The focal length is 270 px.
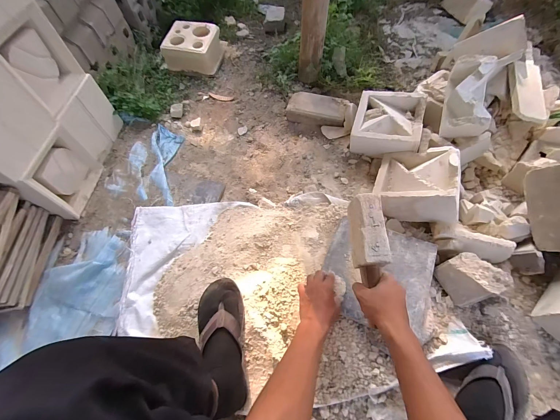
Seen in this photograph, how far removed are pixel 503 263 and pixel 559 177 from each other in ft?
0.78

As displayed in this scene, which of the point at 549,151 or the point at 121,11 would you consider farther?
the point at 121,11

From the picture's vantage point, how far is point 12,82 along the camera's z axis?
65.3 centimetres

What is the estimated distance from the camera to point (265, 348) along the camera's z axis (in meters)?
0.60

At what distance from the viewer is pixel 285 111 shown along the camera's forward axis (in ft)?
3.24

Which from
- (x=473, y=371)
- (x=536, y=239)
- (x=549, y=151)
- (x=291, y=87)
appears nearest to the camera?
(x=473, y=371)

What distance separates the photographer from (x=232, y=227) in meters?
0.77

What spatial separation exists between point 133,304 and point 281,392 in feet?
1.67

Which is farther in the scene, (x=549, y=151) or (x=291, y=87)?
(x=291, y=87)

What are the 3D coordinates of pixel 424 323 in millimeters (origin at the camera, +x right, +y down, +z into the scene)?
(317, 249, 582)

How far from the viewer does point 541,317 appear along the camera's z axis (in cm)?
61.5

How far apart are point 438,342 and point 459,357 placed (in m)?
0.05

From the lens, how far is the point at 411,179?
73.3 centimetres

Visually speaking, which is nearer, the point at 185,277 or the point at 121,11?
the point at 185,277

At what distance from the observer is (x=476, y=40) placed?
2.830ft

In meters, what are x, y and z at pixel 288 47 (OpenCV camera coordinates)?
(0.036, -0.662, 1.081)

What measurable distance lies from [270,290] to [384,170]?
0.48 m

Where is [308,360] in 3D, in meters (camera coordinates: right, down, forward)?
(0.043, 0.226, 0.399)

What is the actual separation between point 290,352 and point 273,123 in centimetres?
80.2

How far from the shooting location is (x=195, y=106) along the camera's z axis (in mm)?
1096

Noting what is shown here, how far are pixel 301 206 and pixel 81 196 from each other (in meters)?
0.68

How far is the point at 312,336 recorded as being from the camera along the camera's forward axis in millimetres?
450

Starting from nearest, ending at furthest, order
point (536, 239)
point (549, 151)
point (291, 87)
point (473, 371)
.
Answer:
point (473, 371) < point (536, 239) < point (549, 151) < point (291, 87)
